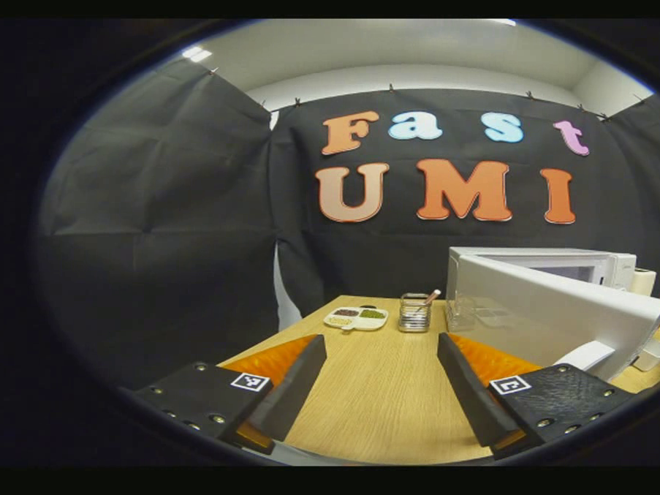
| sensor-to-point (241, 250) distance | 965 mm |
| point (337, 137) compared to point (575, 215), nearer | point (575, 215) |
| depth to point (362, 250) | 989 mm |
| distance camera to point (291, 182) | 1156 mm |
